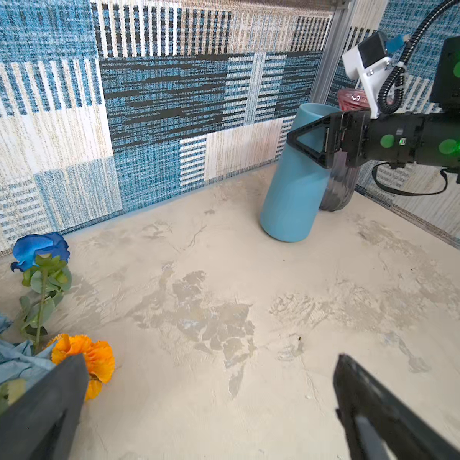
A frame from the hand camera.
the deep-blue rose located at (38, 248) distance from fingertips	340 mm.
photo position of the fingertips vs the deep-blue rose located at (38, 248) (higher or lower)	Lower.
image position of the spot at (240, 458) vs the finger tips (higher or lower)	Lower.
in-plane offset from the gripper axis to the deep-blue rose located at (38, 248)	223 mm to the left, 97 mm down.
